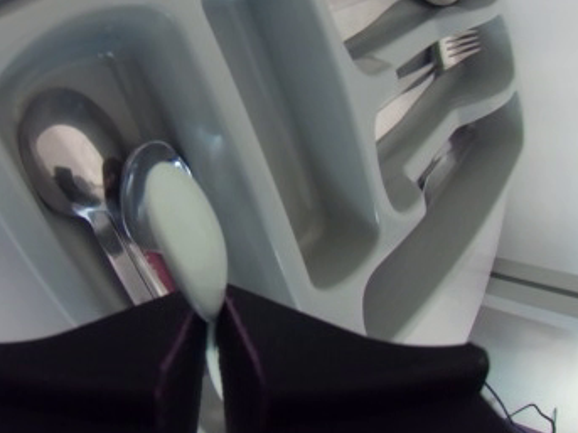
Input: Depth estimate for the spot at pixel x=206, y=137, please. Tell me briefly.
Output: It's roughly 11.2 centimetres from the lens.
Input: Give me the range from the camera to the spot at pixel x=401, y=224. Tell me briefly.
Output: That's 17.2 centimetres.
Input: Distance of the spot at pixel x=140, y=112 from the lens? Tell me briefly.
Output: 12.0 centimetres, roughly.
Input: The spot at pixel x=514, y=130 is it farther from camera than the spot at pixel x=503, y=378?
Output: no
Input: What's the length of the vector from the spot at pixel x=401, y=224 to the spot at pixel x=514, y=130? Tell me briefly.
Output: Roughly 21.6 centimetres in a straight line.
